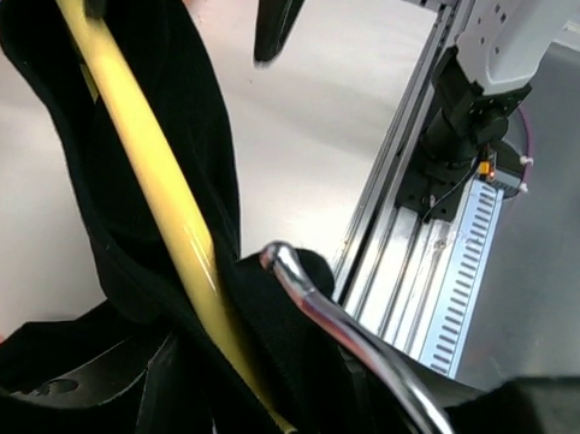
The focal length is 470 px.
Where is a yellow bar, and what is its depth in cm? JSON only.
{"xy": [173, 207], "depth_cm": 11.7}
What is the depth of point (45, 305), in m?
0.477
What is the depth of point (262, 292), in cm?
10.9
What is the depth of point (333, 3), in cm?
67.5
